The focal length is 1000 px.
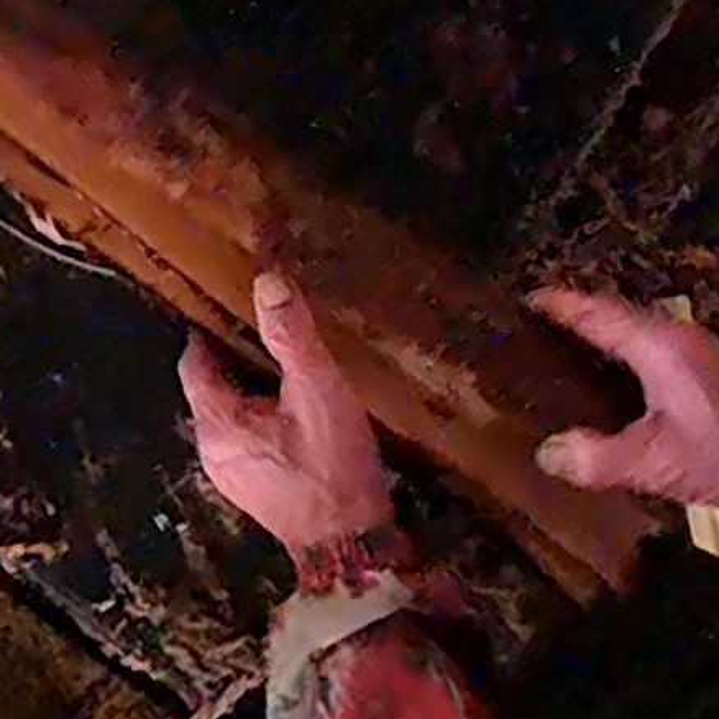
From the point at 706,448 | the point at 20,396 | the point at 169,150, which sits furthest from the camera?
the point at 20,396

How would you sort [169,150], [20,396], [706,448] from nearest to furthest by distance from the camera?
[706,448]
[169,150]
[20,396]

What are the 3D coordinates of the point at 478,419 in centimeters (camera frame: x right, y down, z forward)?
(5.7, 2.8, 49.0)

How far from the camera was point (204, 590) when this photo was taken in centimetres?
50.8

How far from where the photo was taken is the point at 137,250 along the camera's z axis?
483mm

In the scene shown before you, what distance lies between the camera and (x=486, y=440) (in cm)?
48.6

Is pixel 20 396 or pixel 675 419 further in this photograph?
pixel 20 396

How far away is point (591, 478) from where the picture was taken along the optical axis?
425 millimetres

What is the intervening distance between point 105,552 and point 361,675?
166 millimetres

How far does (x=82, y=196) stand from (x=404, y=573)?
23.5 cm

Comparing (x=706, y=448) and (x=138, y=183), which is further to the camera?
(x=138, y=183)

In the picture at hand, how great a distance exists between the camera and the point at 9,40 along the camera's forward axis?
485mm

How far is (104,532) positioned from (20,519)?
42 mm

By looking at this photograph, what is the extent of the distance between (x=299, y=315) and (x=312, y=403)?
42 mm

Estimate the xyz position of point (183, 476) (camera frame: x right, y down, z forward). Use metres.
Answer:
(-0.091, 0.060, 0.519)

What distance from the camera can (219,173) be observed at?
1.554 ft

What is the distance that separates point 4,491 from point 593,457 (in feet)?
0.957

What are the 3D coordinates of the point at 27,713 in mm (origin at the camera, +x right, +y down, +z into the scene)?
(-447, 473, 1385)

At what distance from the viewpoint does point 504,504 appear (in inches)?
18.84

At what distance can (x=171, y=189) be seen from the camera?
46.9 centimetres

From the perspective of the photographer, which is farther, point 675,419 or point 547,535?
point 547,535

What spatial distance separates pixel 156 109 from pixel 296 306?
0.120m

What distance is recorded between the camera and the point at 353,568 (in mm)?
425
